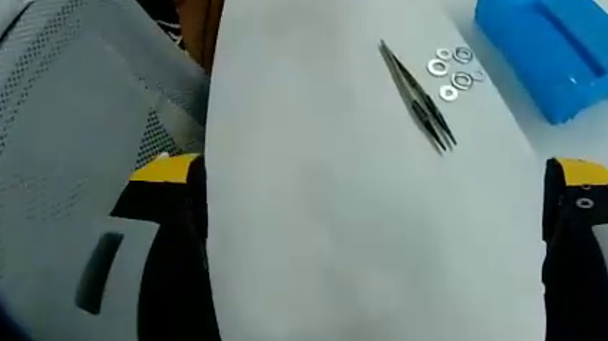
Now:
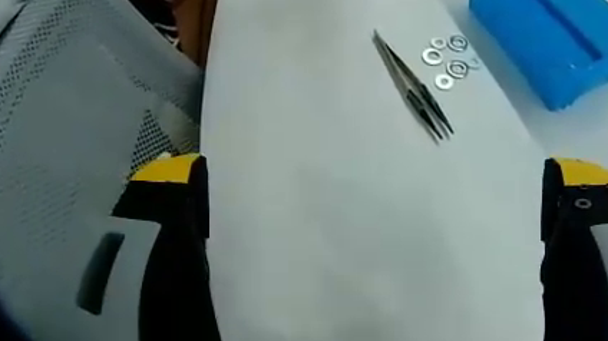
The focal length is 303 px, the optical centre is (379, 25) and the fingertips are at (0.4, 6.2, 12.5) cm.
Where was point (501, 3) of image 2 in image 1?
[506, 16]
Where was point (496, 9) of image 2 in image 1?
[502, 21]
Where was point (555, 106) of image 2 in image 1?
[557, 120]
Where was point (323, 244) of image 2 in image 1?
[325, 247]
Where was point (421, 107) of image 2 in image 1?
[425, 118]
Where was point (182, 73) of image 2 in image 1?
[186, 73]
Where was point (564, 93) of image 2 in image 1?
[566, 108]
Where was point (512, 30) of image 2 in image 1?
[516, 44]
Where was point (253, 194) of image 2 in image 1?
[255, 196]
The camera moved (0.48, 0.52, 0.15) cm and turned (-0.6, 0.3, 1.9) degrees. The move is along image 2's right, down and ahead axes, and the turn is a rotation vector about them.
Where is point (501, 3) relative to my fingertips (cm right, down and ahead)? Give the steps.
Match in image 1: (506, 16)
Lens distortion: small
Without the rotation = (506, 16) rotated by (0.6, -0.3, -1.9) degrees = (504, 9)
Shift in y = 9 − 3 = 6 px, too small to triangulate
Depth ≈ 26.0 cm
Right of the camera ≈ 11.1 cm
Down from the camera ≈ -2.0 cm
Offset = (right, down, depth) − fingertips = (11.1, -2.0, 26.0) − (0.4, 6.2, 12.5) = (10.7, -8.2, 13.5) cm
Between the fingers? no
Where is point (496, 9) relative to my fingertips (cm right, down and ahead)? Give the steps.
Match in image 1: (502, 21)
Lens distortion: small
Without the rotation = (502, 21) rotated by (0.6, -0.3, -1.9) degrees = (500, 14)
Shift in y = 14 − 9 = 5 px, too small to triangulate
Depth ≈ 26.9 cm
Right of the camera ≈ 11.0 cm
Down from the camera ≈ -1.6 cm
Offset = (right, down, depth) − fingertips = (11.0, -1.6, 26.9) − (0.4, 6.2, 12.5) = (10.6, -7.8, 14.4) cm
Between the fingers? no
